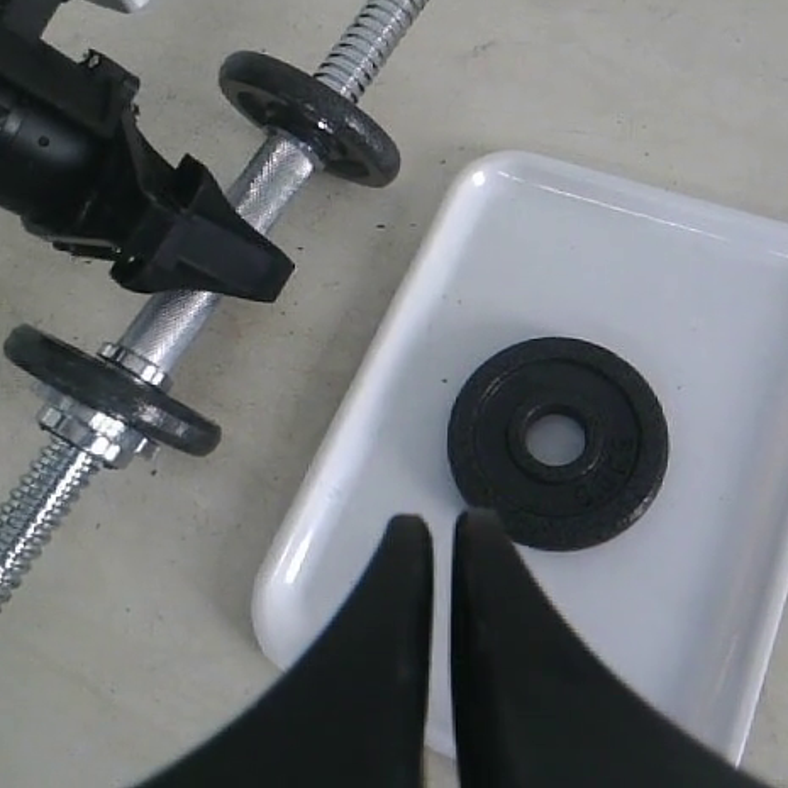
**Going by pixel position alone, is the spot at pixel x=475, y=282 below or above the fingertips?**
above

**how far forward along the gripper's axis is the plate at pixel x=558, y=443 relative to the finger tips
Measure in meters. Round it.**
about 0.23 meters

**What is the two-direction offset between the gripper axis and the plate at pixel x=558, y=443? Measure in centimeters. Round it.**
right: 5 centimeters; down: 9 centimeters

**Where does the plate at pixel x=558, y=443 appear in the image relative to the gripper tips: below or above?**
above

